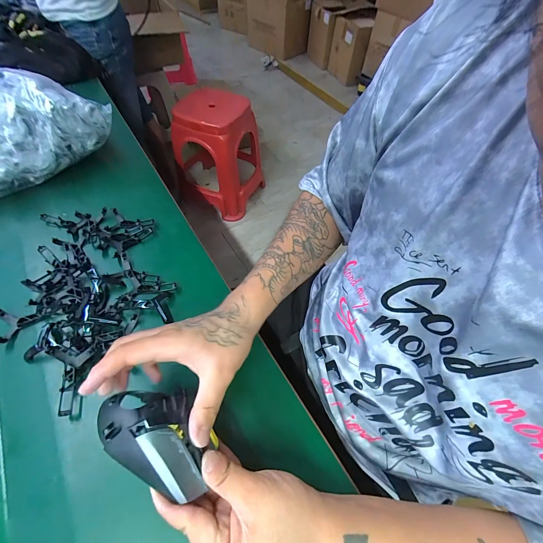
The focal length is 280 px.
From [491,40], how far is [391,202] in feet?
0.39

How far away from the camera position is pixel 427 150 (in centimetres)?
22.0

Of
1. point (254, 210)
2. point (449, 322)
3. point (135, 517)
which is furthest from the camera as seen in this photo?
point (254, 210)

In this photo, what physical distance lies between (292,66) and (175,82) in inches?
36.08

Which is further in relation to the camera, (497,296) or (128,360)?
(128,360)

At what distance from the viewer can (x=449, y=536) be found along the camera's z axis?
0.805 feet

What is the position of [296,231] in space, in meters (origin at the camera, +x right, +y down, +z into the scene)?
(0.034, -0.053, 0.381)

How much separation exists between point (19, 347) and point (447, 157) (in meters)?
0.50

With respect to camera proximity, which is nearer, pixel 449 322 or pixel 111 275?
pixel 449 322

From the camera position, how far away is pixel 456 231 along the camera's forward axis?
0.21 m

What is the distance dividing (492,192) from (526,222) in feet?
0.09

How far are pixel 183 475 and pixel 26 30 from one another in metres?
1.12

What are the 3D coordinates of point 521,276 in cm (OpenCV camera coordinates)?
(16.0, 0.3, 18.1)

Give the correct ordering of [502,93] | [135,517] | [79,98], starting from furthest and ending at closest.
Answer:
1. [79,98]
2. [135,517]
3. [502,93]

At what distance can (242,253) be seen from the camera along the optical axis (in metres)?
1.35

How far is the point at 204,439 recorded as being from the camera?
0.798 feet

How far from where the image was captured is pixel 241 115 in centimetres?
117.8

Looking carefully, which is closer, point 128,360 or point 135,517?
point 128,360

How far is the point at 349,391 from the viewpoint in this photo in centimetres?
33.9

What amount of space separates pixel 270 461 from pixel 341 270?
0.25 m

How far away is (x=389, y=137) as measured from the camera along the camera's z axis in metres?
0.25

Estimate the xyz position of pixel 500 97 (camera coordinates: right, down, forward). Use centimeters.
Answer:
(14.6, -11.1, 18.0)

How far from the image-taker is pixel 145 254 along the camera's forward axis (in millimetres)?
452
